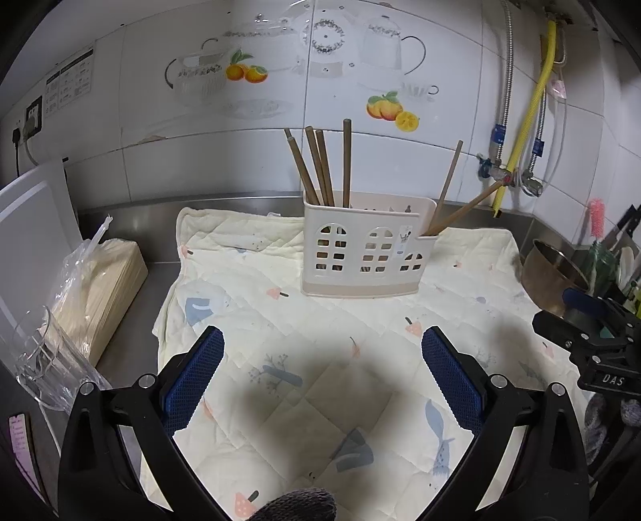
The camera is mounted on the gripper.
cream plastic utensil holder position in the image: column 361, row 253
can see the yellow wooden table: No
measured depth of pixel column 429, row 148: 391mm
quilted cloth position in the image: column 321, row 361
